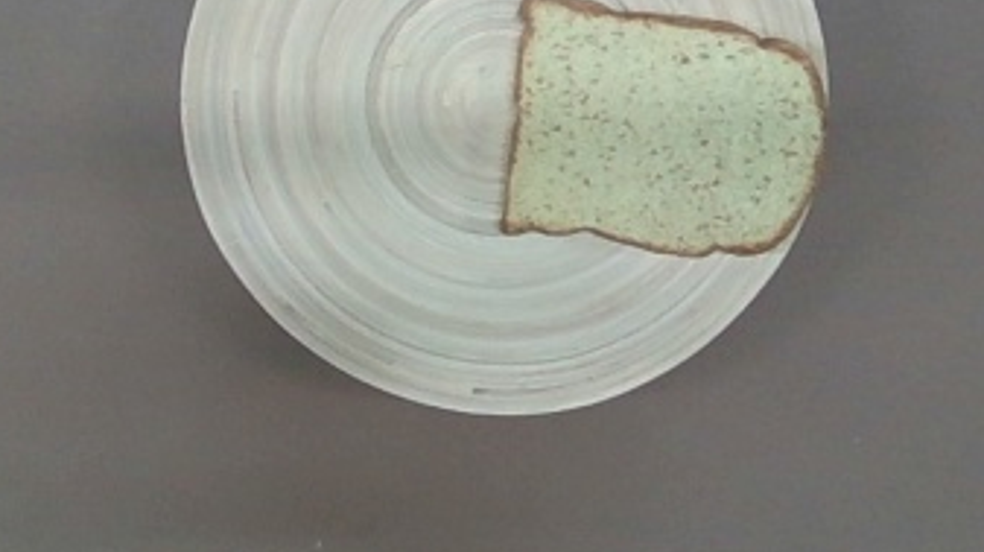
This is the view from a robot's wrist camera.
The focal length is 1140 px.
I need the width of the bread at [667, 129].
about 0.138 m
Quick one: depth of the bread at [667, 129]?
about 0.518 m
